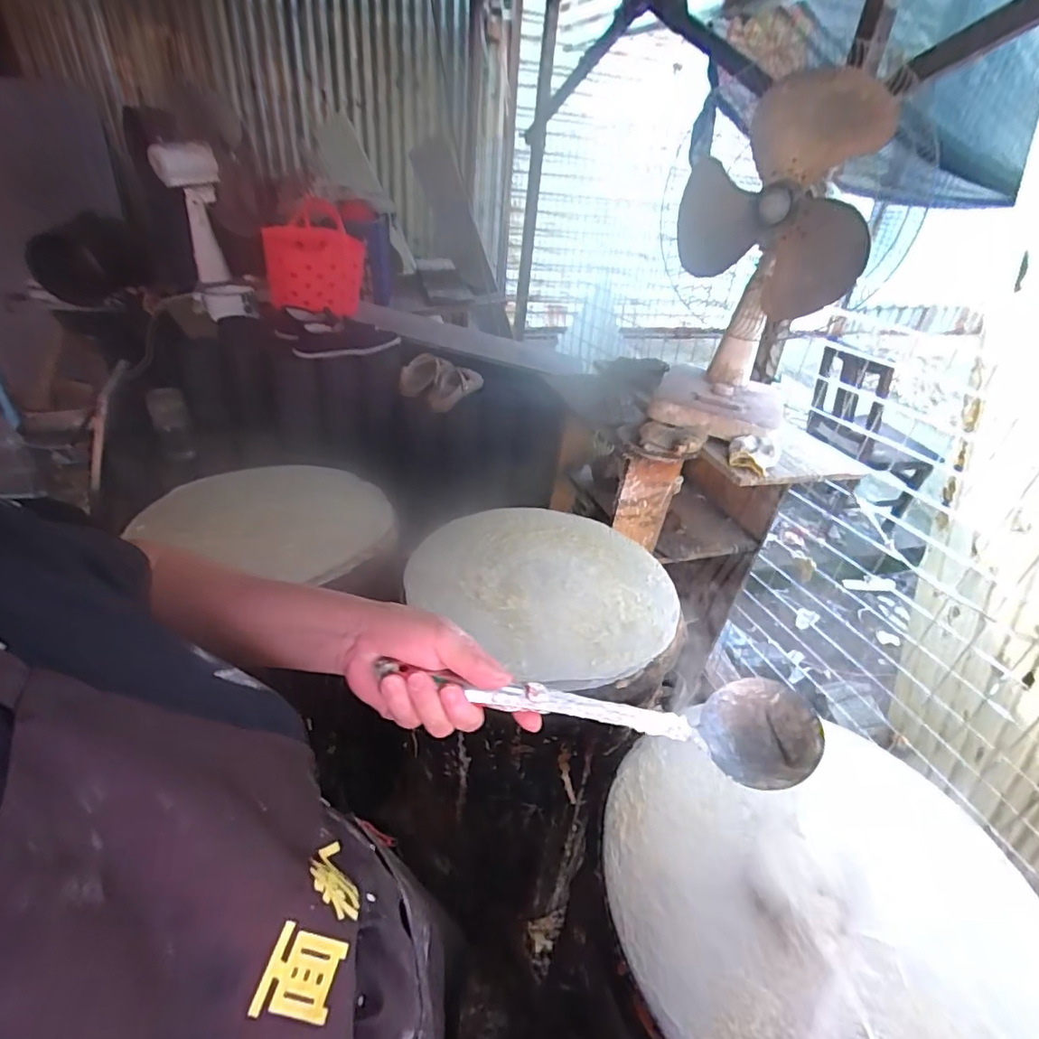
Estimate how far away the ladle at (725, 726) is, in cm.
41.0
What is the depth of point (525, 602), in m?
0.757
